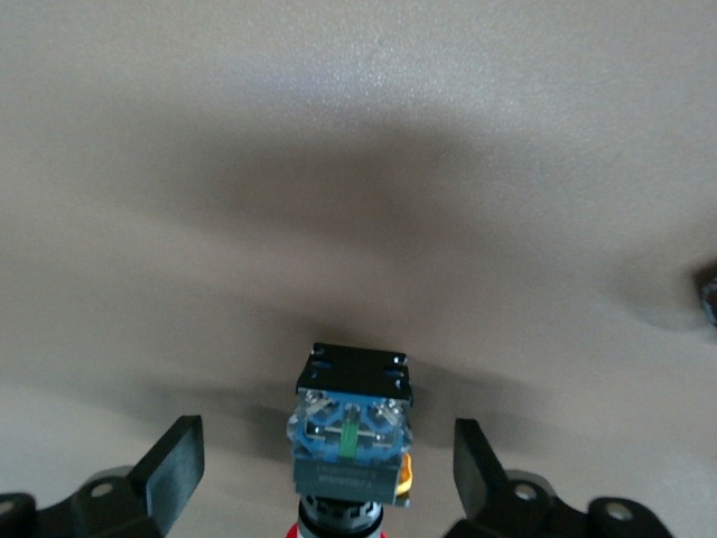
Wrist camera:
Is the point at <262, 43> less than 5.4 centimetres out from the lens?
no

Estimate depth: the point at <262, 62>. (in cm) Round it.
12 centimetres

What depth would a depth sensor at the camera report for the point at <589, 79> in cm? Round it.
12 centimetres

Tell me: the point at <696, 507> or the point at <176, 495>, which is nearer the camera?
the point at <176, 495>

